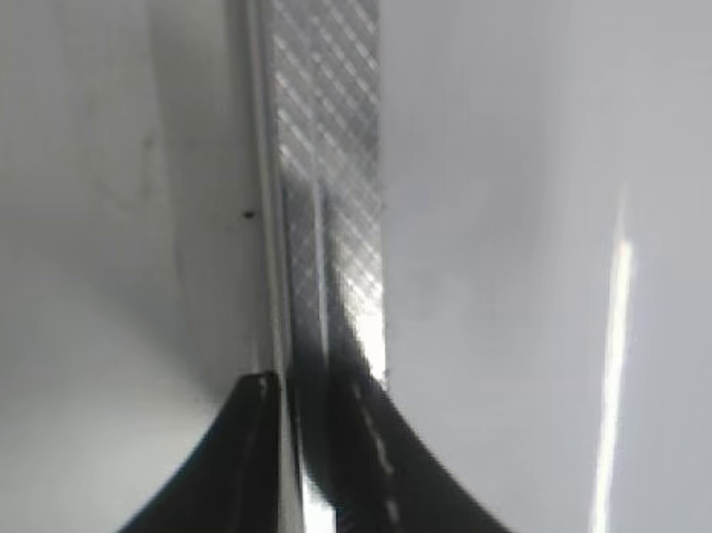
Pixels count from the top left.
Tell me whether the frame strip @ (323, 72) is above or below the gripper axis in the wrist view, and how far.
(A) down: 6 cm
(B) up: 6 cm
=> (B) up: 6 cm
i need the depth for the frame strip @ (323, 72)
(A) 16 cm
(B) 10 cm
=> (B) 10 cm
